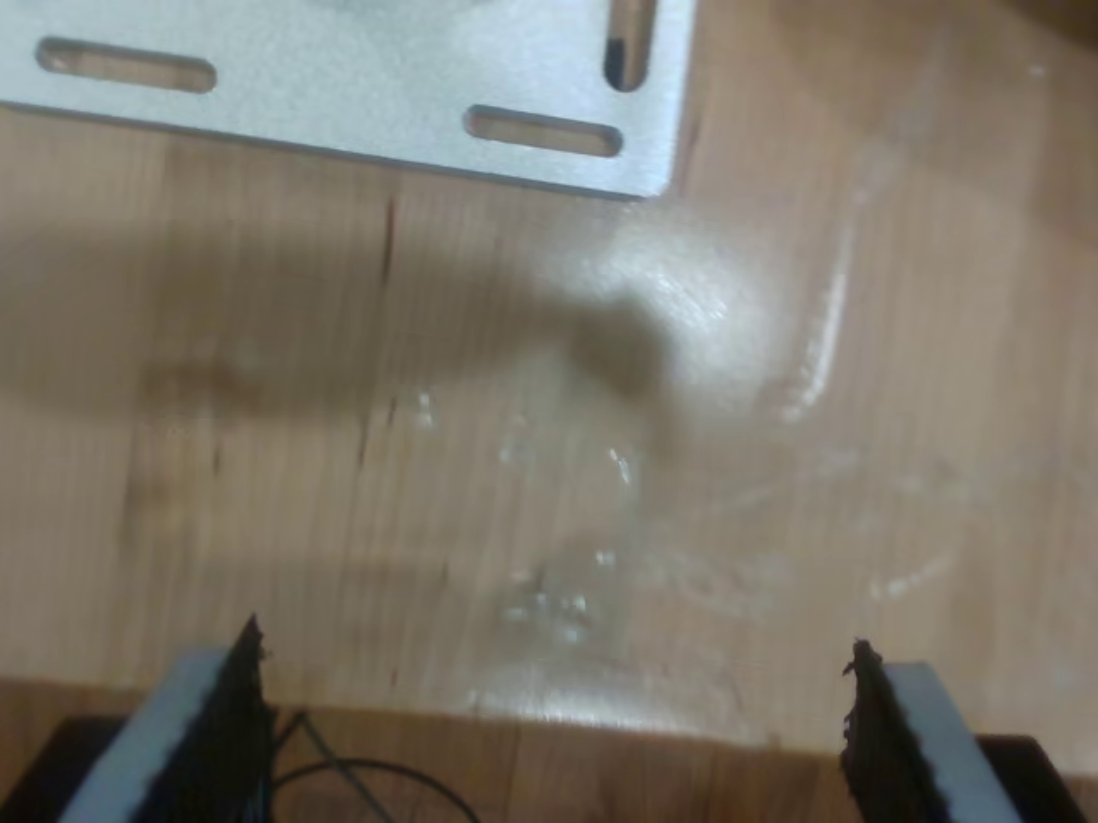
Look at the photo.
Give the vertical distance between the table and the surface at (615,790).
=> roughly 0 mm
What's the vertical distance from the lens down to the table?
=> roughly 215 mm
